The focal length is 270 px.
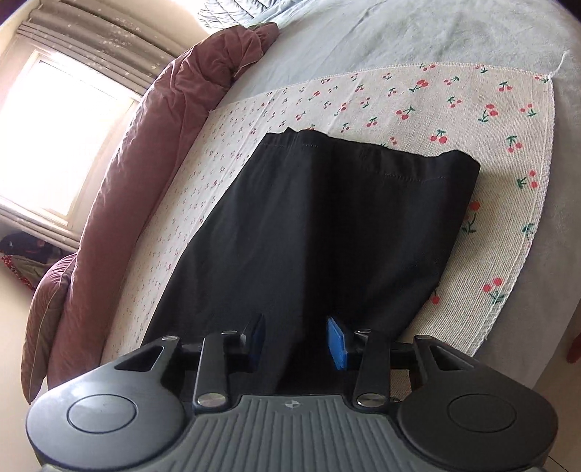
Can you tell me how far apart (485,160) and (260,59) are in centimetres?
69.7

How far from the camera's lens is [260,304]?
0.173 m

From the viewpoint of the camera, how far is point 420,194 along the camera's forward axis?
128 mm

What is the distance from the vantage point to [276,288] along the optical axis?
168mm

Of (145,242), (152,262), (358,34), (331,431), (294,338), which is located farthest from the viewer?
(145,242)

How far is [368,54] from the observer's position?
0.871 feet

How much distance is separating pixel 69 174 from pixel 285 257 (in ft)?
9.307

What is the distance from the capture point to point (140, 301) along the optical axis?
1.608 feet

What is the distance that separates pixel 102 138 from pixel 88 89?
55.4cm

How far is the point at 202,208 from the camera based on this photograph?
0.420 m

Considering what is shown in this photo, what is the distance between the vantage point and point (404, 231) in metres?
0.128

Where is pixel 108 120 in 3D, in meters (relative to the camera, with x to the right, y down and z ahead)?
(-1.700, -1.119, 1.969)

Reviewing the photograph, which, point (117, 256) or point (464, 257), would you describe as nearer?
point (464, 257)

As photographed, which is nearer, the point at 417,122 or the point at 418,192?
the point at 418,192

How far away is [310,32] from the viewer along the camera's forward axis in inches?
18.32

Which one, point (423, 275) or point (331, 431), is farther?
point (423, 275)

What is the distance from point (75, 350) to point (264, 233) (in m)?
0.869

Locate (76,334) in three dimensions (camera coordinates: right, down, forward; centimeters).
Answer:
(-67.4, 29.1, 61.3)

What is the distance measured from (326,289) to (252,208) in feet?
0.400

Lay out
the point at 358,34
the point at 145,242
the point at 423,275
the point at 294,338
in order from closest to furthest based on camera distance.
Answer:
the point at 423,275 → the point at 294,338 → the point at 358,34 → the point at 145,242

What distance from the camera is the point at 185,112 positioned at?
689 millimetres

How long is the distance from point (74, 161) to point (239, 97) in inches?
94.32

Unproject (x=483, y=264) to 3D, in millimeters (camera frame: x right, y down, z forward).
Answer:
(92, 12, 106)
